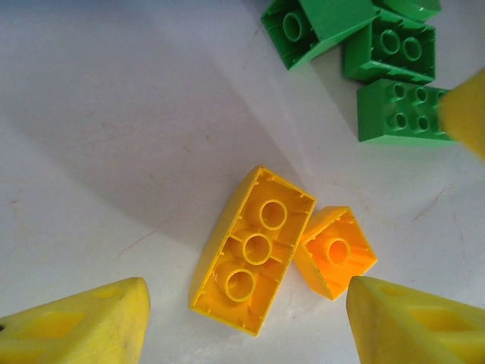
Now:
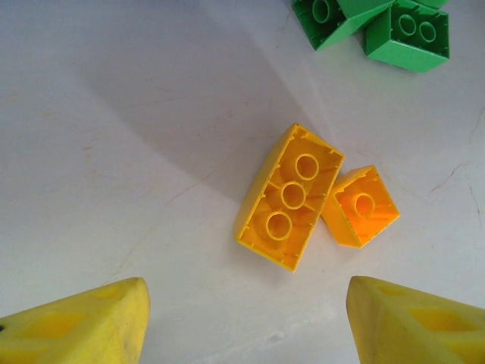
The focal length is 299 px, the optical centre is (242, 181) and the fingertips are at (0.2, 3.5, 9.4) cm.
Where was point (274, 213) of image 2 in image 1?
[235, 271]
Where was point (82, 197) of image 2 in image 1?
[11, 260]
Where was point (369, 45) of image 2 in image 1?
[348, 63]
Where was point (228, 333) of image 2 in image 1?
out of view
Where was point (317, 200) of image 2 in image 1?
[286, 250]
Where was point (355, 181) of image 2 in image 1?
[327, 227]
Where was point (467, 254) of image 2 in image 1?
[448, 285]
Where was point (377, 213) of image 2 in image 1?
[352, 259]
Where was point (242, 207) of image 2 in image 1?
[201, 260]
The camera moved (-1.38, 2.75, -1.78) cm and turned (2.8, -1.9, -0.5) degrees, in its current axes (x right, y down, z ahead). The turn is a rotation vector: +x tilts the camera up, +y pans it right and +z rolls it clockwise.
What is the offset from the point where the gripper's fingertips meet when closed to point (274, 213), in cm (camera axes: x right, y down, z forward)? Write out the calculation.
Match in image 1: (235, 271)
Lens distortion: small
Without the rotation = (235, 271) rotated by (-2.8, 1.9, 0.5) degrees = (244, 287)
Disparity in y = 287 − 213 = 74 px
Pixels from centre = 287 − 181 = 106 px
Depth = (focal length × move down − pixels from centre × move ahead) ÷ disparity = (299 × 2.75 − 106 × (-1.78)) ÷ 74 = (822.25 − (-188.68)) ÷ 74 = 1010.93 ÷ 74 = 13.7 cm
Right of the camera = (x − centre x) × depth ÷ focal length = (274 − 242) × 13.7 ÷ 299 = 1.5 cm
Down from the camera = (y − centre y) × depth ÷ focal length = (213 − 181) × 13.7 ÷ 299 = 1.5 cm
Offset = (right, down, depth) − fingertips = (1.5, 1.5, 13.7) − (0.2, 3.5, 9.4) = (1.3, -2.0, 4.3) cm
Between the fingers? no
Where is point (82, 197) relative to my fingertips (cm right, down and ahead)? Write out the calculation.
Match in image 1: (11, 260)
Lens distortion: small
Without the rotation = (11, 260) rotated by (-2.8, 1.9, 0.5) degrees = (23, 272)
Disparity in y = 272 − 197 = 75 px
Pixels from centre = 272 − 181 = 91 px
Depth = (focal length × move down − pixels from centre × move ahead) ÷ disparity = (299 × 2.75 − 91 × (-1.78)) ÷ 75 = (822.25 − (-161.98)) ÷ 75 = 984.23 ÷ 75 = 13.1 cm
Right of the camera = (x − centre x) × depth ÷ focal length = (82 − 242) × 13.1 ÷ 299 = -7.0 cm
Down from the camera = (y − centre y) × depth ÷ focal length = (197 − 181) × 13.1 ÷ 299 = 0.7 cm
Offset = (right, down, depth) − fingertips = (-7.0, 0.7, 13.1) − (0.2, 3.5, 9.4) = (-7.2, -2.8, 3.7) cm
Between the fingers? no
